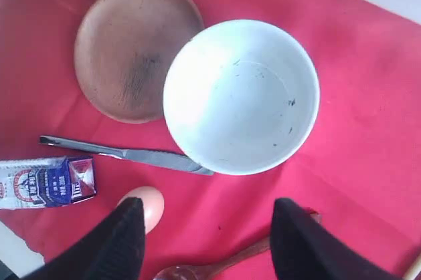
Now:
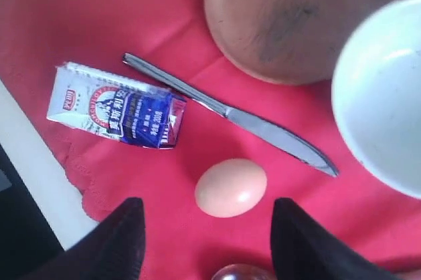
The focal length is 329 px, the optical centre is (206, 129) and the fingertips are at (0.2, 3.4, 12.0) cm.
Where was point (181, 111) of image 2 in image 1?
[88, 167]
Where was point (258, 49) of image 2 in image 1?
[128, 101]
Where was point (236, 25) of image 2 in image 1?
[107, 88]
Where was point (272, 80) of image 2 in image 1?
[143, 121]
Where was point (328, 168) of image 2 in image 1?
[207, 170]
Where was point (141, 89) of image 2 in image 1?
[44, 164]
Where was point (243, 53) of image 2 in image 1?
[118, 107]
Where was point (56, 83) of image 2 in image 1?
out of view
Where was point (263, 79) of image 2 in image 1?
[136, 122]
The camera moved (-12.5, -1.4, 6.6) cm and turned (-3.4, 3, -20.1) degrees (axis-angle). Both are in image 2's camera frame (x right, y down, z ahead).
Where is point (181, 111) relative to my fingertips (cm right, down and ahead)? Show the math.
Match in image 1: (88, 167)
Lens distortion: small
Corrected for the turn = (88, 167) rotated by (3.4, -3, 20.1) degrees = (66, 102)
Parallax in x = 66 - 181 = -115 px
Pixels from centre = 66 - 206 = -140 px
Depth = (focal length * move right - pixels from centre * move ahead) / parallax = (329 * (-12.5) - (-140) * 6.6) / (-115) = (-4112.5 - (-924)) / (-115) = -3188.5 / (-115) = 27.7 cm
Right of the camera = (x - centre x) * depth / focal length = (181 - 206) * 27.7 / 329 = -2.1 cm
Down from the camera = (y - centre y) * depth / focal length = (111 - 129) * 27.7 / 329 = -1.5 cm
Offset = (right, down, depth) - fingertips = (-2.1, -1.5, 27.7) - (0.2, 3.4, 12.0) = (-2.3, -4.9, 15.7) cm
Between the fingers? no
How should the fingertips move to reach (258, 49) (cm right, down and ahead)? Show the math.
Match in image 1: (128, 101)
Lens distortion: small
Corrected for the turn = (128, 101) rotated by (3.4, -3, 20.1) degrees = (127, 52)
Parallax in x = 127 - 258 = -131 px
Pixels from centre = 127 - 206 = -79 px
Depth = (focal length * move right - pixels from centre * move ahead) / parallax = (329 * (-12.5) - (-79) * 6.6) / (-131) = (-4112.5 - (-521.4)) / (-131) = -3591.1 / (-131) = 27.4 cm
Right of the camera = (x - centre x) * depth / focal length = (258 - 206) * 27.4 / 329 = 4.3 cm
Down from the camera = (y - centre y) * depth / focal length = (49 - 129) * 27.4 / 329 = -6.7 cm
Offset = (right, down, depth) - fingertips = (4.3, -6.7, 27.4) - (0.2, 3.4, 12.0) = (4.1, -10.1, 15.4) cm
Between the fingers? no
